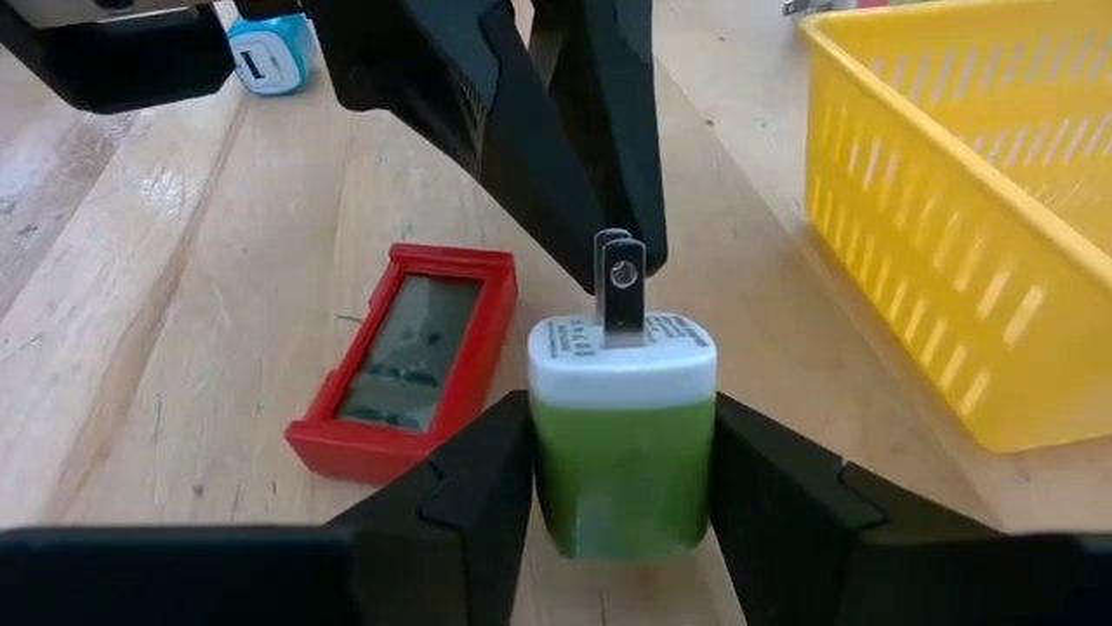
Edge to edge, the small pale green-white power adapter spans 3 cm.
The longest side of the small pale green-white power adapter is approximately 5 cm.
